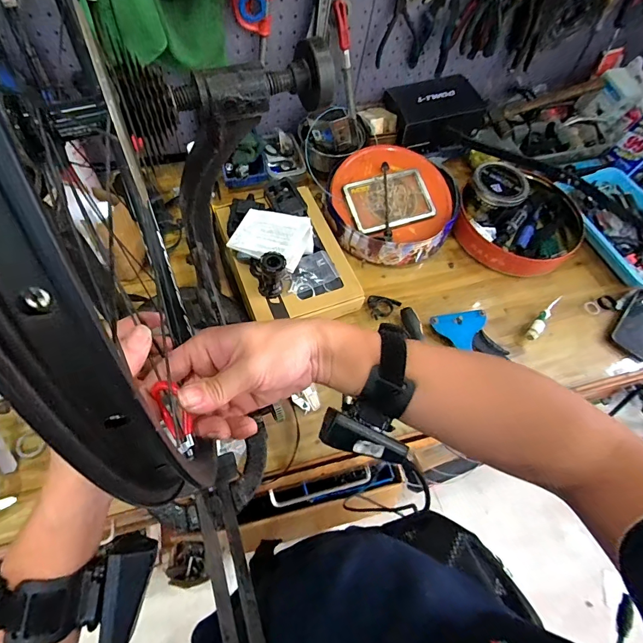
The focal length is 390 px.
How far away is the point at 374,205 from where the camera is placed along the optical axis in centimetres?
86.8

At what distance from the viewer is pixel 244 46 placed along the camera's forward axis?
0.761 meters

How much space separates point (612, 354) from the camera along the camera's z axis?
887mm

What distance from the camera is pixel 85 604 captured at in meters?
0.268

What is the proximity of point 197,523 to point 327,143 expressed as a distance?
85.6 centimetres

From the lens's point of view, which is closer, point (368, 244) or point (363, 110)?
point (368, 244)

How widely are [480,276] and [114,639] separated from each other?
862 millimetres

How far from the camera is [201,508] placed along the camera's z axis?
0.319 metres

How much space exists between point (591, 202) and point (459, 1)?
1.884 feet

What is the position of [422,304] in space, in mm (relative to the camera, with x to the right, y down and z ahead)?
(212, -39, 852)

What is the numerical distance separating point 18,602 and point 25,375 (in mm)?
242

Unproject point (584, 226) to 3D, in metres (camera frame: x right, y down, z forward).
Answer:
(0.621, -0.230, 0.969)

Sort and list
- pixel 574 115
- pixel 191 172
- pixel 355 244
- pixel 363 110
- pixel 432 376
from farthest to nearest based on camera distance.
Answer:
1. pixel 574 115
2. pixel 363 110
3. pixel 355 244
4. pixel 191 172
5. pixel 432 376

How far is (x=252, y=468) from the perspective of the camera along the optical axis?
1.113 feet

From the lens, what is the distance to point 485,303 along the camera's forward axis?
0.857 meters

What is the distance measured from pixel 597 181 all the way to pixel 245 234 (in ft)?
3.152

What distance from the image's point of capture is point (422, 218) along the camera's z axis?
0.874 m

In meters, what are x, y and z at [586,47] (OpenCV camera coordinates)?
(0.652, -0.679, 0.971)

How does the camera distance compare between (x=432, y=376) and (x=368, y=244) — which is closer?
(x=432, y=376)

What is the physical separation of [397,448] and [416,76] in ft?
3.051

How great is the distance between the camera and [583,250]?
3.194 ft

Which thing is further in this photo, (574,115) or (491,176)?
(574,115)

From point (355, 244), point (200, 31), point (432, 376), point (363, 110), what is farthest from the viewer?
point (363, 110)
